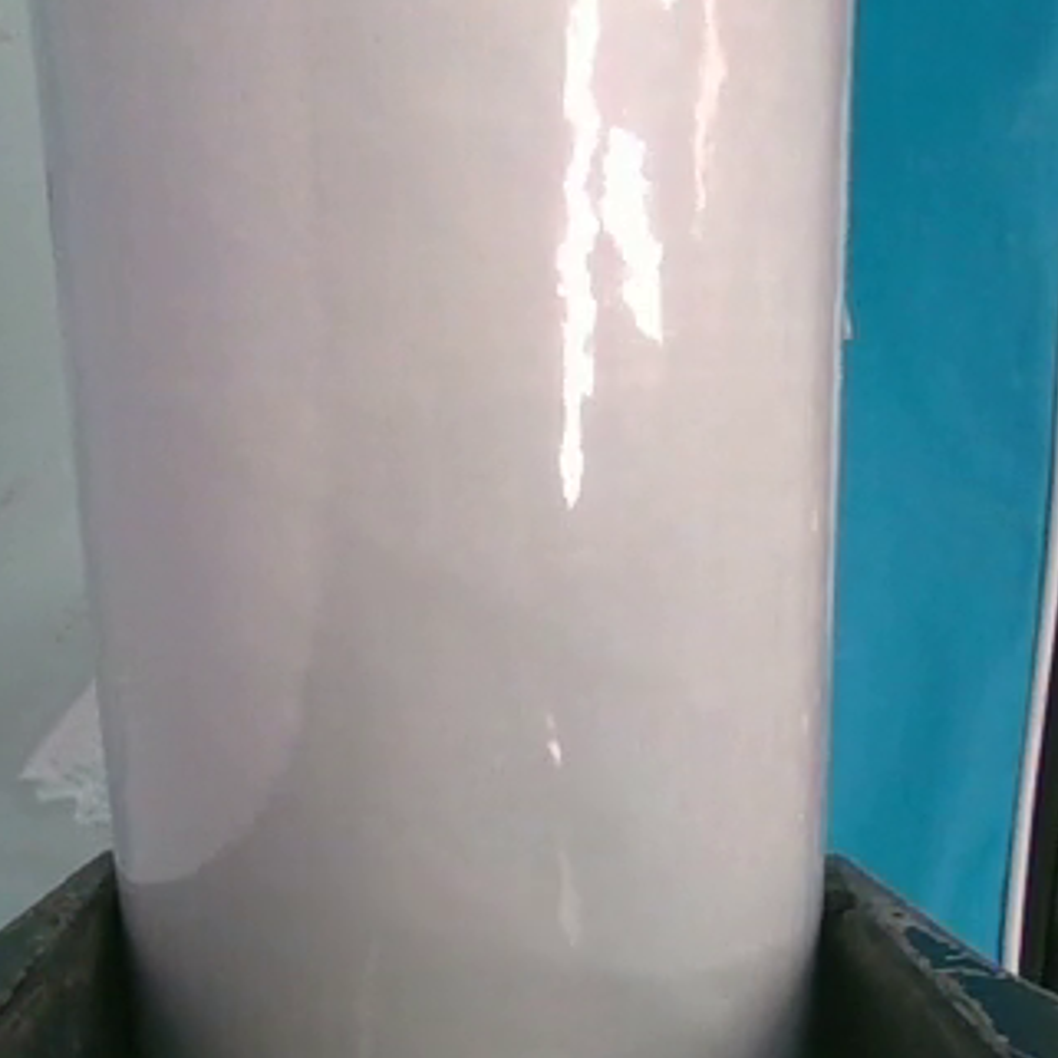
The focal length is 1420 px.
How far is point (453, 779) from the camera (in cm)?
10.6
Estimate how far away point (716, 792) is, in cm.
11.2
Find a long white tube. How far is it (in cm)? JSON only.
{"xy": [446, 146], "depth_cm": 9.6}
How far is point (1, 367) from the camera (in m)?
0.296
